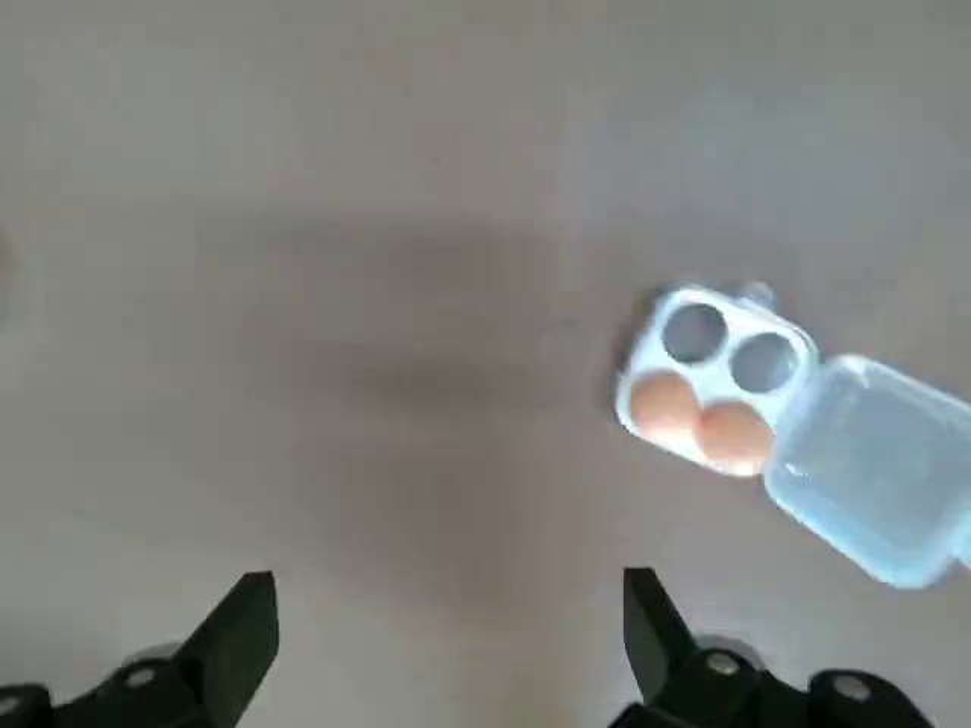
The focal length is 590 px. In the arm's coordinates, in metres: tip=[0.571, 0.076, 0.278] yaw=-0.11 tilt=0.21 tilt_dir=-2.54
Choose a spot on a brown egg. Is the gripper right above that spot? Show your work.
Brown egg: at (736, 439)
Spot straight below the gripper: (538, 347)
Error right in the picture ≈ 0.127 m
Error up in the picture ≈ -0.044 m
Picture right, in the arm's axes = (cos(yaw), sin(yaw)) = (cos(-0.11), sin(-0.11)) = (0.994, -0.110)
Picture up, in the arm's axes = (-sin(yaw), cos(yaw)) = (0.110, 0.994)
Move = error right × picture right + error up × picture up = 0.127 × (0.994, -0.110) + (-0.044) × (0.110, 0.994) = (0.121, -0.058) m
Goal = tip + move = (0.571, 0.076) + (0.121, -0.058) = (0.692, 0.018) m
Length of the move = √(0.121² + (-0.058)²) = 0.134 m
Lined up (within 0.02 m)? 0.134 ≥ 0.02, so no
